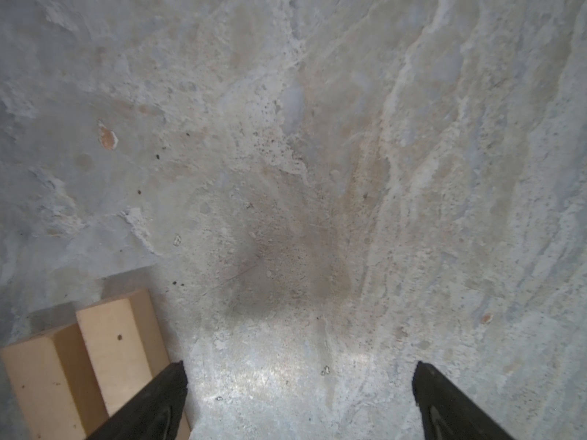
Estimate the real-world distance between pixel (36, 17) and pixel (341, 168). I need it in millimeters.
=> 149 mm
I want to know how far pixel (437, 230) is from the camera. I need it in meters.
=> 0.119 m
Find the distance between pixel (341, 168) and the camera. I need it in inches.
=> 4.7 in
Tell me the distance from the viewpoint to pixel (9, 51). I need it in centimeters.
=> 11.9 cm
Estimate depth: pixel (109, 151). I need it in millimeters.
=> 120 mm
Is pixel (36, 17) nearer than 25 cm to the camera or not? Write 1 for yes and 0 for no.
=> 1
